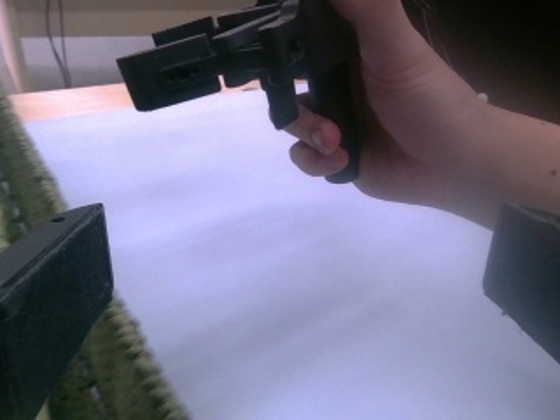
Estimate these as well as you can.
camera depth of point (70, 266) - 7.2 centimeters
camera depth of point (219, 147) - 42.6 centimeters
camera depth of point (272, 27) - 13.6 centimeters
camera depth of point (174, 128) - 43.6 centimeters
